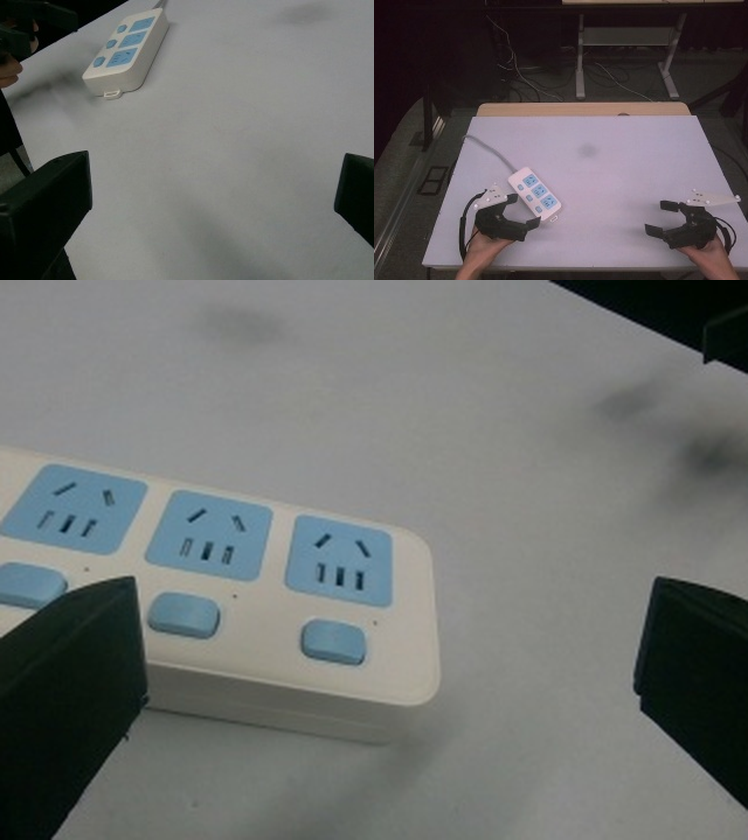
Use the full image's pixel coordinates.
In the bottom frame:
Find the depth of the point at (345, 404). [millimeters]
284 millimeters
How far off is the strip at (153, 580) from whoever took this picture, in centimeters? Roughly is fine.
14 centimeters
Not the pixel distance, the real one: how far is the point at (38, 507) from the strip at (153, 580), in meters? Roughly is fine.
0.05 meters
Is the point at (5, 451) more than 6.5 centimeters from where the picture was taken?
Yes
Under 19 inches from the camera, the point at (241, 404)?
Yes
